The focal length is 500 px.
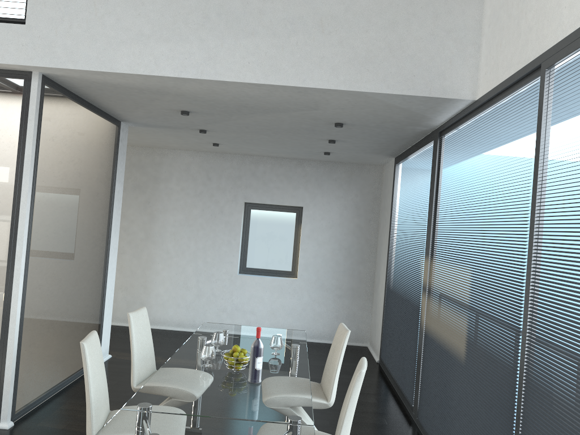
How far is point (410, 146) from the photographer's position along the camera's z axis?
5740 mm

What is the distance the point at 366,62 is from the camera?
3649 mm

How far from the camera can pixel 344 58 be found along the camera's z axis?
3653mm

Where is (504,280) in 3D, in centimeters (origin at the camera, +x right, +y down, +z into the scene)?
(127, 37, 296)

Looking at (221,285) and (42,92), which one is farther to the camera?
(221,285)

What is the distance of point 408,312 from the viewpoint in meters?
5.14

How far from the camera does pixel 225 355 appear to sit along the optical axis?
317 cm

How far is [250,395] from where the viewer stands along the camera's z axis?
276 centimetres

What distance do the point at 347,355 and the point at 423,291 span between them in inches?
98.9

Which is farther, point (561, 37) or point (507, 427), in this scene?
point (507, 427)

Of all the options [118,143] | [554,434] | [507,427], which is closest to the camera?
[554,434]

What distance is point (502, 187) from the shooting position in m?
3.10

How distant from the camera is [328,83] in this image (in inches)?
144

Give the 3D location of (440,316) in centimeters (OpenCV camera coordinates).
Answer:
(122, 80, 405)

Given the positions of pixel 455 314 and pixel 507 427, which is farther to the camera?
pixel 455 314

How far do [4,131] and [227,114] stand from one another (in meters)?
1.88

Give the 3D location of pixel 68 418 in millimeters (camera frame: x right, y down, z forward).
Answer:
(-1778, 1614, 4039)

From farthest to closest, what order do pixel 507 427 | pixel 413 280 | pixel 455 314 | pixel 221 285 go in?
1. pixel 221 285
2. pixel 413 280
3. pixel 455 314
4. pixel 507 427

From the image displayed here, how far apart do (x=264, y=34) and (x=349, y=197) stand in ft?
13.6

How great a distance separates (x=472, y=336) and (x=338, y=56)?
85.1 inches

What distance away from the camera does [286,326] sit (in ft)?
24.6

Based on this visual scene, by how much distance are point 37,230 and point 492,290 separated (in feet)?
11.2

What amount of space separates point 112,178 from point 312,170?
3.06 m
